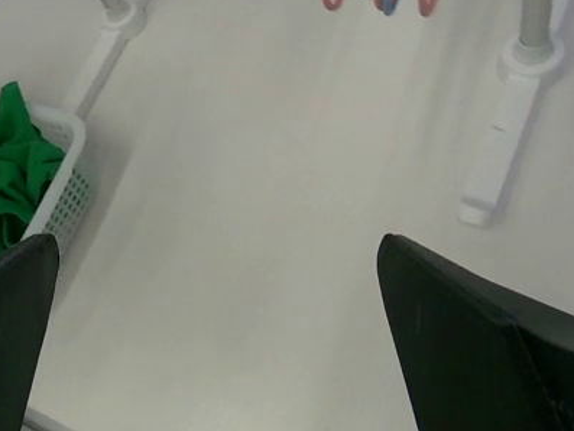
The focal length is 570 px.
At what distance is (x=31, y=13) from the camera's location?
82.8 centimetres

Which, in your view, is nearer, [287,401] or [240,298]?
[287,401]

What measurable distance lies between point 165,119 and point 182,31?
0.138 m

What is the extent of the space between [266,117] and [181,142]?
105 mm

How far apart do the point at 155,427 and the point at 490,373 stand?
496mm

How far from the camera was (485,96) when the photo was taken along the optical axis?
582mm

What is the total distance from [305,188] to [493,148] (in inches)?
7.12

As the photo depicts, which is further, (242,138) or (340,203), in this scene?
(242,138)

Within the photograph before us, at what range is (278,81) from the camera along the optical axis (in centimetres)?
65.4

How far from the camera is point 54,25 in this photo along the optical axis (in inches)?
31.55

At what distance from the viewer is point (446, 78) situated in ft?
1.970

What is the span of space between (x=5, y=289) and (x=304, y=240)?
0.465 m

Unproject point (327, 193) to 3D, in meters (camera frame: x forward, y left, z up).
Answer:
(0.583, -0.040, 0.024)

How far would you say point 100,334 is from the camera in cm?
58.3

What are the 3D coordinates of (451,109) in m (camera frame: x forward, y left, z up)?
(0.585, -0.165, 0.108)

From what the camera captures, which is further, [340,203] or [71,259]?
[71,259]

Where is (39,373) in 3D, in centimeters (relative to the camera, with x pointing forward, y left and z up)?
(58.2, 26.0, -16.7)

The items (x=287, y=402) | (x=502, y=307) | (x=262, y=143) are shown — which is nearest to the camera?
(x=502, y=307)

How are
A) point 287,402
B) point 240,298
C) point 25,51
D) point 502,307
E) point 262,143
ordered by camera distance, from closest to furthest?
1. point 502,307
2. point 287,402
3. point 240,298
4. point 262,143
5. point 25,51

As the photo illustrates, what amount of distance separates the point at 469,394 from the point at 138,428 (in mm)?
497

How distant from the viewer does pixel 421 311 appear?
0.123 meters

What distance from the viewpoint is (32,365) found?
128 mm

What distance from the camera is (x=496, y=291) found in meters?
0.108
